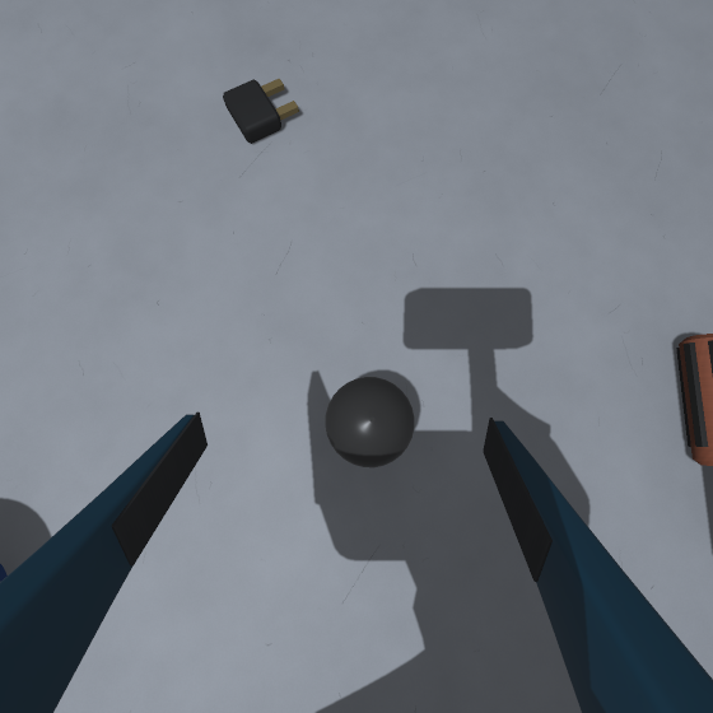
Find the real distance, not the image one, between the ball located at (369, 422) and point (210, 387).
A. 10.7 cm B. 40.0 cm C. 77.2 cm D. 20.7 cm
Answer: A
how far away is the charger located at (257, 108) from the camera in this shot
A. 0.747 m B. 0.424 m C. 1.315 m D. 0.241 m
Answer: D
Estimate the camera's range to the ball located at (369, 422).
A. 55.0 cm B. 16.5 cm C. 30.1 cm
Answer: B
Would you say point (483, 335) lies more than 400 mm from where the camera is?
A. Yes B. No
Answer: B
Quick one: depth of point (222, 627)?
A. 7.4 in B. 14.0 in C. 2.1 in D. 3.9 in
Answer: A
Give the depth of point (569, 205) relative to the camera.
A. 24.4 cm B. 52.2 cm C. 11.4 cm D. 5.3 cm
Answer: A
